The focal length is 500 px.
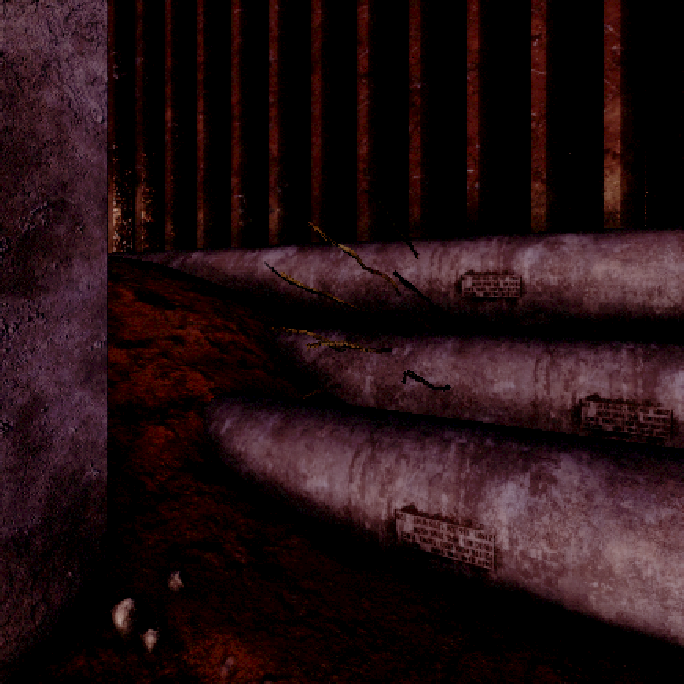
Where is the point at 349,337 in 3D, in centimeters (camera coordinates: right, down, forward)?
(5, -5, 349)

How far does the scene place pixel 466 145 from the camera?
13.6ft

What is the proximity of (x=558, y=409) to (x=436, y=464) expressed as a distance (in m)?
1.01

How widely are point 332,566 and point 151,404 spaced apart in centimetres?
135

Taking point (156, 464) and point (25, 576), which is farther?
point (156, 464)

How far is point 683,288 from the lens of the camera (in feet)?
9.91

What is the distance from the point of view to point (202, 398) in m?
2.88

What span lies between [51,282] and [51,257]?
85 millimetres

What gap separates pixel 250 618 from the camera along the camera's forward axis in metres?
1.88

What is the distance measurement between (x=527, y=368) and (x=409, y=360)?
68 cm

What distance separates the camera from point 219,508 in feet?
7.68

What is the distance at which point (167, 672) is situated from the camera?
67.2 inches

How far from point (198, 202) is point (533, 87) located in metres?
3.54

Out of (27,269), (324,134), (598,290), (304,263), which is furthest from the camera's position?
(324,134)

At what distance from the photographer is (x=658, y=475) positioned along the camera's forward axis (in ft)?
6.32

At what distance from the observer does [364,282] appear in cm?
389

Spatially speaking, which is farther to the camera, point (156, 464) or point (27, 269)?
point (156, 464)

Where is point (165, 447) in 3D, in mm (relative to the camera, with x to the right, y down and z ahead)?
(-895, 517, 2565)

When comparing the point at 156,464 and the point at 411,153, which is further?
the point at 411,153

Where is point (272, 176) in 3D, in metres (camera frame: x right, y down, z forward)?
(-0.72, -1.72, 5.00)

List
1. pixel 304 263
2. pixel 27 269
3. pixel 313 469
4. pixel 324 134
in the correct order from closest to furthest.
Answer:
pixel 27 269
pixel 313 469
pixel 304 263
pixel 324 134

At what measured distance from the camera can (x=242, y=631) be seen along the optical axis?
6.00 ft

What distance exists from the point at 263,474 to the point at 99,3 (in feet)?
6.92
